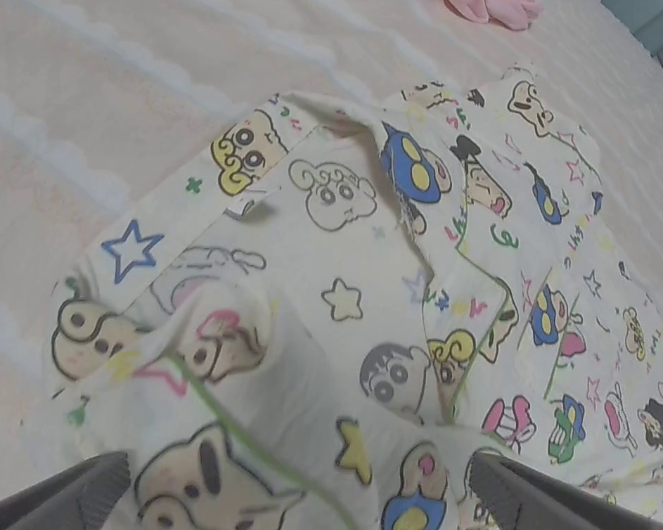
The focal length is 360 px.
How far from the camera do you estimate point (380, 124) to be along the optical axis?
7.10 inches

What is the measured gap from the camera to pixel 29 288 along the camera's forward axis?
4.83 inches

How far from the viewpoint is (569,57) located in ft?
1.396

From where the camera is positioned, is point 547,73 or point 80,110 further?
point 547,73

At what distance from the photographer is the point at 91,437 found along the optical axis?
8.8 cm

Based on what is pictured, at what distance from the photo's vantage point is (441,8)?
12.47 inches

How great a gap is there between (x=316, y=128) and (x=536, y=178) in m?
0.167

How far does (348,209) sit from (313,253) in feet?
0.110

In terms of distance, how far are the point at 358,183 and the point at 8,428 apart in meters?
0.208

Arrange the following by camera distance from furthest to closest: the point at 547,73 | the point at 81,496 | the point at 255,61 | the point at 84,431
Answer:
the point at 547,73, the point at 255,61, the point at 84,431, the point at 81,496

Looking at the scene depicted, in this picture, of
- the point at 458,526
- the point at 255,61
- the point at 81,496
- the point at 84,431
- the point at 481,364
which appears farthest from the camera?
the point at 255,61

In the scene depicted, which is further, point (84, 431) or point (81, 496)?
point (84, 431)

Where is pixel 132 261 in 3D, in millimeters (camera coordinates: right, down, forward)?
(-83, -2, 140)

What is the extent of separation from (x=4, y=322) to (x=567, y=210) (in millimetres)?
363

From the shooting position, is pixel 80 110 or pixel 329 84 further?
pixel 329 84

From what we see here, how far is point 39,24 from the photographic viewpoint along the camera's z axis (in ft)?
0.517

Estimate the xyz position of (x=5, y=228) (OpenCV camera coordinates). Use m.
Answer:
(-0.144, -0.018, 0.124)

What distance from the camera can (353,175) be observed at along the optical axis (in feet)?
0.664

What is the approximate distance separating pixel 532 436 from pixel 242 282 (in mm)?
186

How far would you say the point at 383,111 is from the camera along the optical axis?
0.197 meters

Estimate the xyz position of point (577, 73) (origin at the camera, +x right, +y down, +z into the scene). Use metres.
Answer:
(0.338, -0.260, 0.415)

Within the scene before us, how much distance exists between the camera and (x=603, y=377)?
24.2cm

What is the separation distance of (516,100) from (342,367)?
10.32 inches
